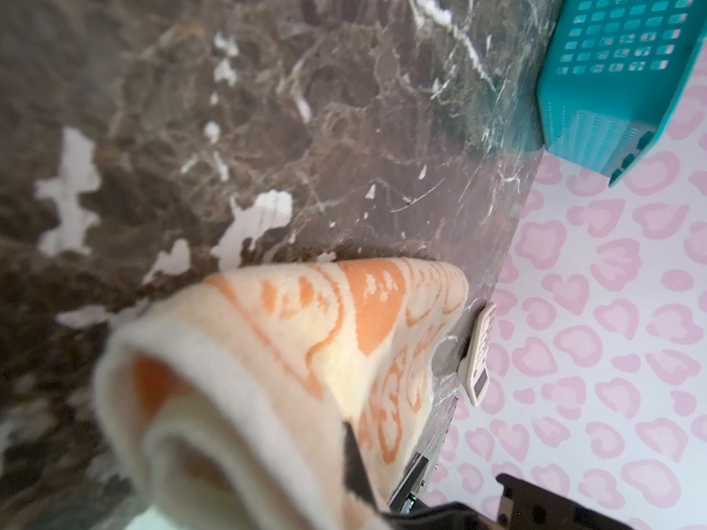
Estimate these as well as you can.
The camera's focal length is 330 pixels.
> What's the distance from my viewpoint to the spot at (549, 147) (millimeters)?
529 mm.
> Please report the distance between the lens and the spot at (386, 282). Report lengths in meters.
0.137 m.
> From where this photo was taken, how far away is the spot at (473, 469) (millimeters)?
748 mm.
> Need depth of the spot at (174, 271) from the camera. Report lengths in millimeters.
73 mm.
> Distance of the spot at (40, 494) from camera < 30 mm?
Nope.
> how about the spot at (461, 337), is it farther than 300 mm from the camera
Yep.
